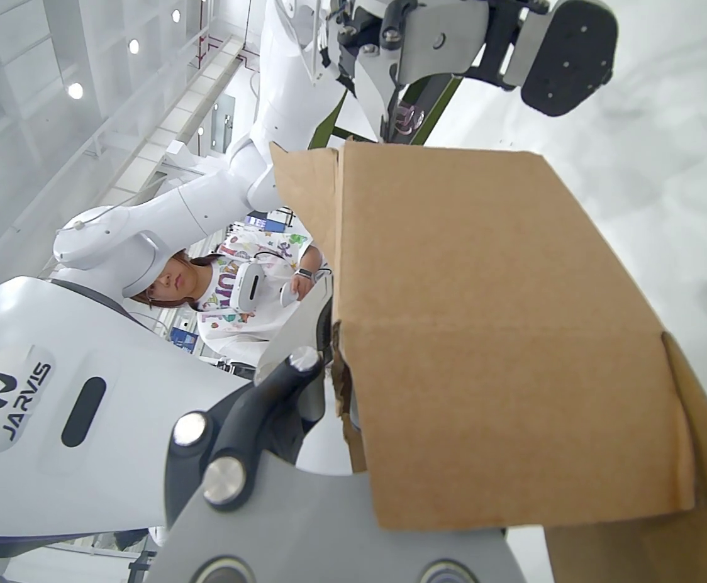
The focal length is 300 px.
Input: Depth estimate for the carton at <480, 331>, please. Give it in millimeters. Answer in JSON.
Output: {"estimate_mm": 66}
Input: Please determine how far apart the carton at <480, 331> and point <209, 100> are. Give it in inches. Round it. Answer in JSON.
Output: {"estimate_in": 282}
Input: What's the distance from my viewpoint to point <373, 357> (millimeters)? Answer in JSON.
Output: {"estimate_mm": 63}
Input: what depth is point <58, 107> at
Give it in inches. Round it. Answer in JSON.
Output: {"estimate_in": 137}
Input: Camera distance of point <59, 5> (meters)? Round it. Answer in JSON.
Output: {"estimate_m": 2.85}
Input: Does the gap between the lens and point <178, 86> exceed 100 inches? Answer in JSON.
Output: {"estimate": true}
